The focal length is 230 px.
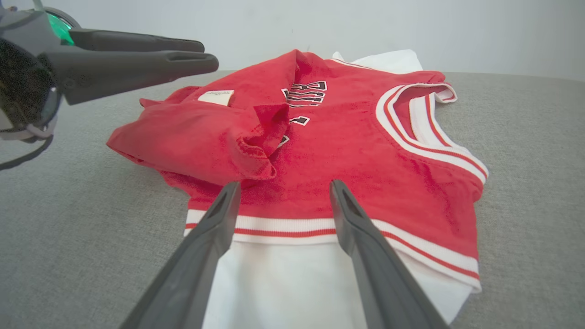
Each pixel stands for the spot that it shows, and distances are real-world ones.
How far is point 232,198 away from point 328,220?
66 mm

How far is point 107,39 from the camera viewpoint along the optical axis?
0.139 meters

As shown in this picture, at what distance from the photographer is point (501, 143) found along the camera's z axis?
18.4cm

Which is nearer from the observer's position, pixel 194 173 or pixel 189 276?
pixel 189 276

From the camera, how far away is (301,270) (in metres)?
0.127

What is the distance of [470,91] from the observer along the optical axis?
0.262 meters

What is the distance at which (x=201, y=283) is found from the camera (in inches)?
2.70

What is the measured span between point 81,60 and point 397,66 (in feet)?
1.116

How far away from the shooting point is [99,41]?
137 mm

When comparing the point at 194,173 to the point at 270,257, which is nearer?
the point at 270,257

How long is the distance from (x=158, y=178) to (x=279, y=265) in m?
0.135

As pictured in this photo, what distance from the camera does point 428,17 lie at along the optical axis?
413 mm

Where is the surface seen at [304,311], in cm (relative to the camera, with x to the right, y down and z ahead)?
(0.6, 6.7, 11.4)

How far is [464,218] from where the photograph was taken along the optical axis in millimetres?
129

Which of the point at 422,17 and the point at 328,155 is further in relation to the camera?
the point at 422,17

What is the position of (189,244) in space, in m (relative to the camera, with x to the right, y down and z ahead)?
(-0.036, 0.021, 0.076)

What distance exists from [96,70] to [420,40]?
21.30 inches
